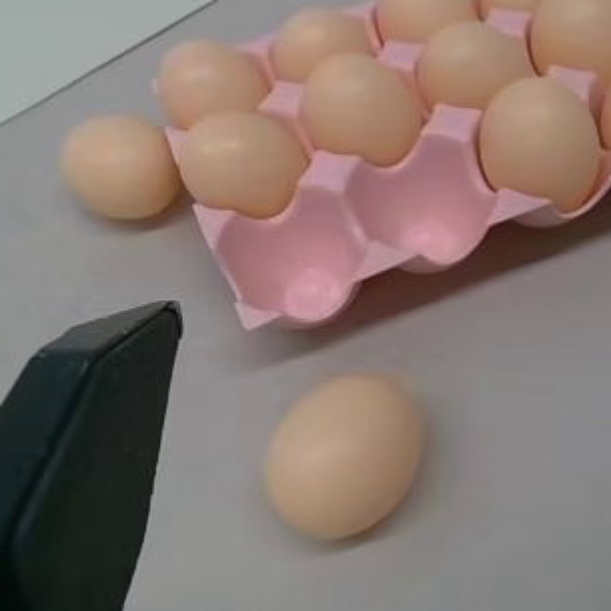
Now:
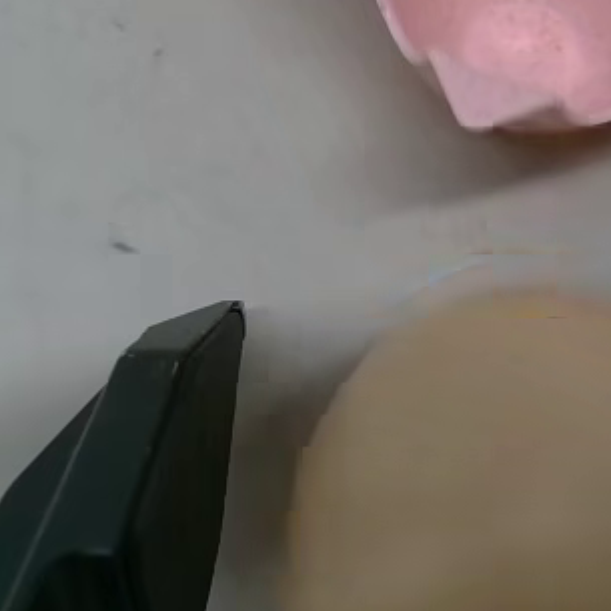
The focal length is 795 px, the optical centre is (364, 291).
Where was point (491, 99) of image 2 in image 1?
[259, 316]
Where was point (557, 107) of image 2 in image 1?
[284, 316]
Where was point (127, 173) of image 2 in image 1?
hidden
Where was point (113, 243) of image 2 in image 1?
hidden
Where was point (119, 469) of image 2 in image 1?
on the gripper
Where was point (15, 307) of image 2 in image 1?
hidden
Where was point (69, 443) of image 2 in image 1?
on the gripper
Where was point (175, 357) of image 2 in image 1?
on the gripper
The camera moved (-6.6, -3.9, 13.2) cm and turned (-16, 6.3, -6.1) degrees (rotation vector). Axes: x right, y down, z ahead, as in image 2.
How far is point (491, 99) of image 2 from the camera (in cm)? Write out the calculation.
Match in image 1: (259, 316)
Lens distortion: small
Corrected for the turn = (259, 316) rotated by (16, -6.3, 6.1) degrees = (173, 71)
Disparity in x = 173 - 491 = -318 px
Pixels from centre = 173 - 364 = -191 px
Depth = (focal length × move right - pixels from centre × move ahead) / disparity = (795 × (-6.6) - (-191) × 13.2) / (-318) = (-5247 - (-2521.2)) / (-318) = -2725.8 / (-318) = 8.6 cm
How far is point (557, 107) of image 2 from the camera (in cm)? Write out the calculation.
Match in image 1: (284, 316)
Lens distortion: small
Corrected for the turn = (284, 316) rotated by (16, -6.3, 6.1) degrees = (200, 74)
Disparity in x = 200 - 557 = -357 px
Pixels from centre = 200 - 364 = -164 px
Depth = (focal length × move right - pixels from centre × move ahead) / disparity = (795 × (-6.6) - (-164) × 13.2) / (-357) = (-5247 - (-2164.8)) / (-357) = -3082.2 / (-357) = 8.6 cm
